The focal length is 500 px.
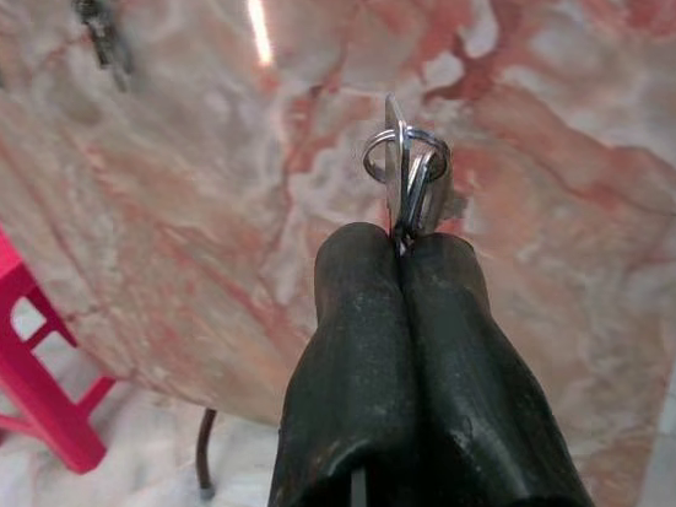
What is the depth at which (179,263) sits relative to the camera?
0.60 m

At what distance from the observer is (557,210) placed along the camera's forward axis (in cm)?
35.1

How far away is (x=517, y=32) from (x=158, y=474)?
103.4cm

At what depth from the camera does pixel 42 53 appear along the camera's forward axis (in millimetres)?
481

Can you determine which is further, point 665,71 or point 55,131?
point 55,131

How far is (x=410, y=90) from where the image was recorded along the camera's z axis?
34.2 centimetres

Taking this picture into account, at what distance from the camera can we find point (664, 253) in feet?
1.11

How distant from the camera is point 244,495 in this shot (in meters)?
0.94

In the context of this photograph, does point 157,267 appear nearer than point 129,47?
No

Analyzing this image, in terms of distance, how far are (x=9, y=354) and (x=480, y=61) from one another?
0.96 meters

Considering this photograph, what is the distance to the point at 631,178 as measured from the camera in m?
0.32

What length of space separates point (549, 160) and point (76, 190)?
0.53m

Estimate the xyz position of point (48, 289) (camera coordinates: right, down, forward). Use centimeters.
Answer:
(-46.3, 5.6, 81.6)

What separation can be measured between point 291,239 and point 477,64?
24.6 centimetres

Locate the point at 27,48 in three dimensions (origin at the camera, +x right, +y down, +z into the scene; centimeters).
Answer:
(-30.1, -19.9, 48.6)

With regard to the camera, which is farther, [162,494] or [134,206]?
[162,494]

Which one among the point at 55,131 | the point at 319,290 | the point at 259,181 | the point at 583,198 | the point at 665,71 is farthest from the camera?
the point at 55,131

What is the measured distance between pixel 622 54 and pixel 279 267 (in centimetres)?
35.7

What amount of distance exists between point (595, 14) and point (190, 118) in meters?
0.33

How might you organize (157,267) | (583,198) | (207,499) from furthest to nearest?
1. (207,499)
2. (157,267)
3. (583,198)

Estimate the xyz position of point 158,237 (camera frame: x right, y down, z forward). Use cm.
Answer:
(-20.7, -1.9, 58.4)

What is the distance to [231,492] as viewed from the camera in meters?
0.95

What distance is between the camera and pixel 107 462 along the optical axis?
1.07m
